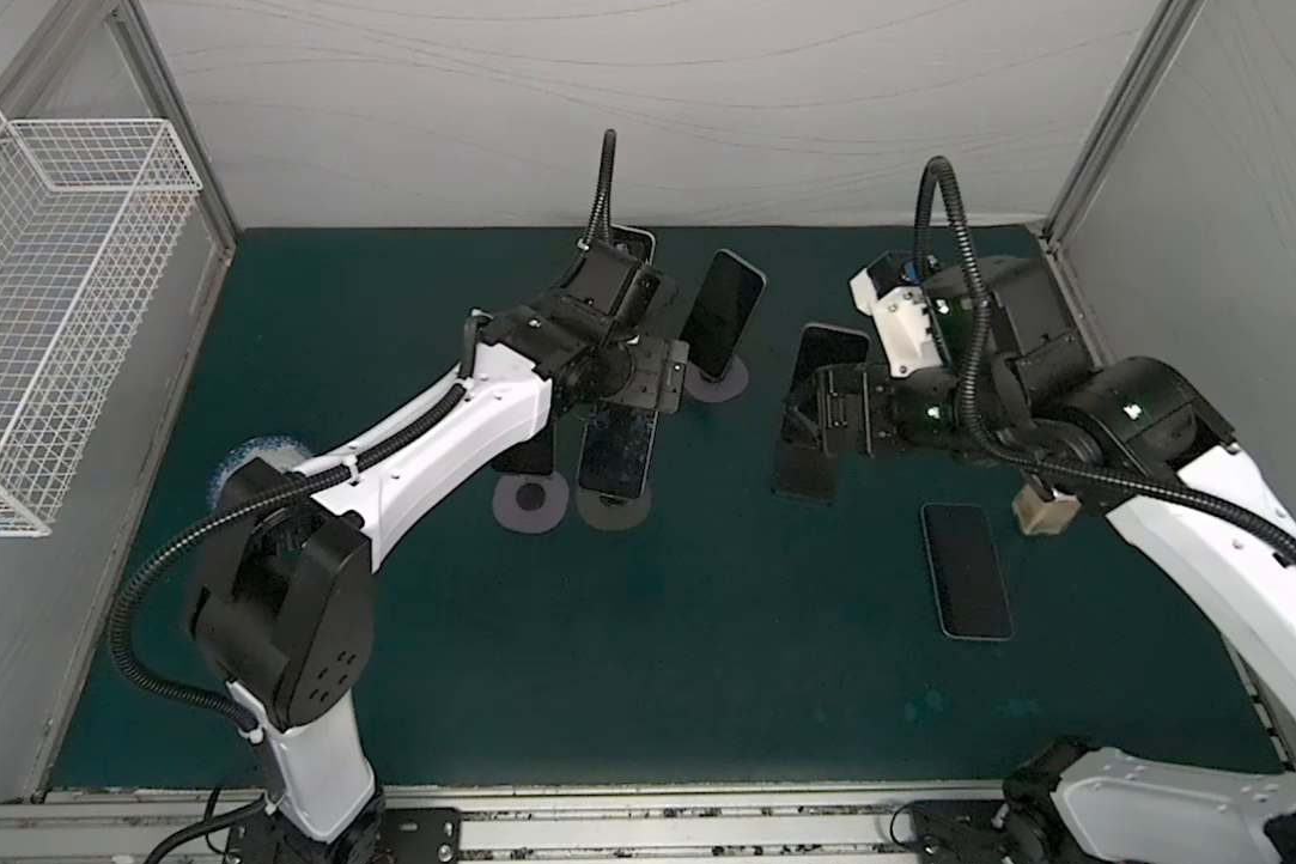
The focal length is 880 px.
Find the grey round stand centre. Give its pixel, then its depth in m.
(608, 512), 0.970 m
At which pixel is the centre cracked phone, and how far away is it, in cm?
(620, 461), 91.6 cm
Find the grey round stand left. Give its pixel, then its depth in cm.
(528, 502), 98.1 cm
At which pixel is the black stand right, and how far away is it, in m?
(808, 470), 1.016 m
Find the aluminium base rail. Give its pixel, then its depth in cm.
(808, 857), 76.4 cm
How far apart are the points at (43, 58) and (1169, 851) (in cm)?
111.2
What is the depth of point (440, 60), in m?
1.067
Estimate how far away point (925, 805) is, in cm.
77.5
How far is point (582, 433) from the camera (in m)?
0.910
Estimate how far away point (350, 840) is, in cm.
64.9
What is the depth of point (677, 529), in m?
0.944
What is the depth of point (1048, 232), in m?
1.277
